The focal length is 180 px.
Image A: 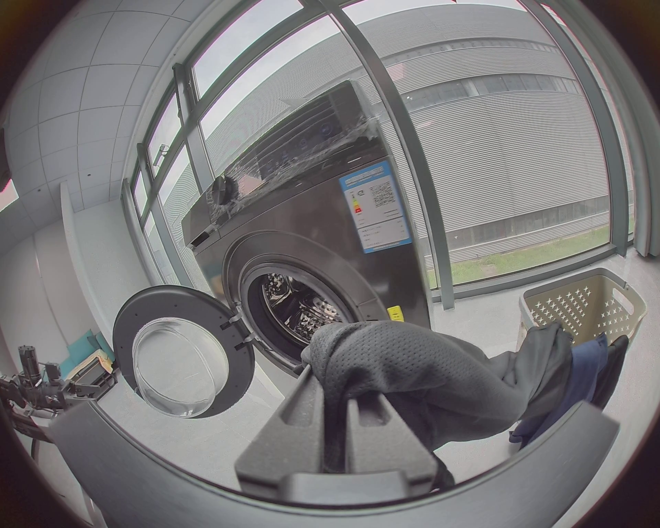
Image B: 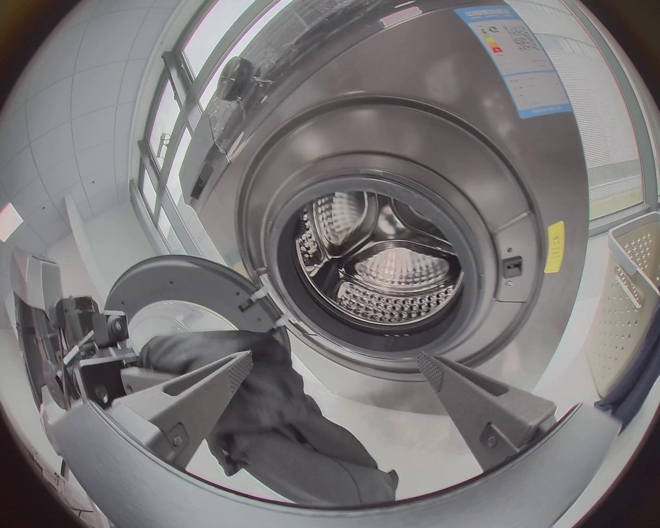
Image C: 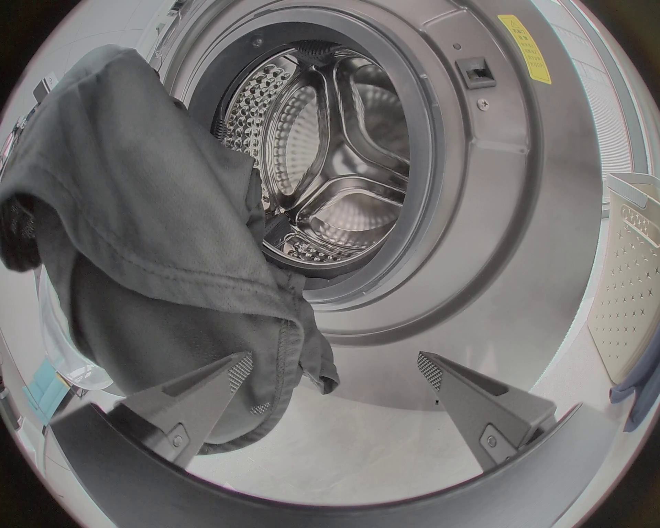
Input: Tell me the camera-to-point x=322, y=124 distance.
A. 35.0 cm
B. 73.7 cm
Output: A
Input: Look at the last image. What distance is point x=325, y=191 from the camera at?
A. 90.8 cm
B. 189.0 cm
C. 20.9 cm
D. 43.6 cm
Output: D
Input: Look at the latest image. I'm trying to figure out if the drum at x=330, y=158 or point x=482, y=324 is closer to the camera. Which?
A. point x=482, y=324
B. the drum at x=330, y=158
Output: A
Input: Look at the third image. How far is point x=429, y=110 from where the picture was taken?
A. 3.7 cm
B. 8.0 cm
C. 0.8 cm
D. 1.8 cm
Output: B
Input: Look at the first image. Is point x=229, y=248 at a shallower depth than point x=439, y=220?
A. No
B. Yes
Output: B
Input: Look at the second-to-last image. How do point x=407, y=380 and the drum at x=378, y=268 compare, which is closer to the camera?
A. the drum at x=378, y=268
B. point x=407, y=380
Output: B
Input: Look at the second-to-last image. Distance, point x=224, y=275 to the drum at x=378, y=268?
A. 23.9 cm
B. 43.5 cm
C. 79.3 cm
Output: B
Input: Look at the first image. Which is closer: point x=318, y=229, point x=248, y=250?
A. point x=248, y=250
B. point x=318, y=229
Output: B
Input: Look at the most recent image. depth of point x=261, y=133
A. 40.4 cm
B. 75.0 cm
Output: A
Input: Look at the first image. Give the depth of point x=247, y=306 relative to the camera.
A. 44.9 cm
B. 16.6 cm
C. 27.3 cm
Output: A
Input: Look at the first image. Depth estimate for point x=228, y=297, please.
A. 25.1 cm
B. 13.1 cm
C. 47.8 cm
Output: C
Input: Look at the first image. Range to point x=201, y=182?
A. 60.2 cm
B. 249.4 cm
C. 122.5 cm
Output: C
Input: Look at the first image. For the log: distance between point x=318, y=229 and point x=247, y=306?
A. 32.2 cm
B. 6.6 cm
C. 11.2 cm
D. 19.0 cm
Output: A
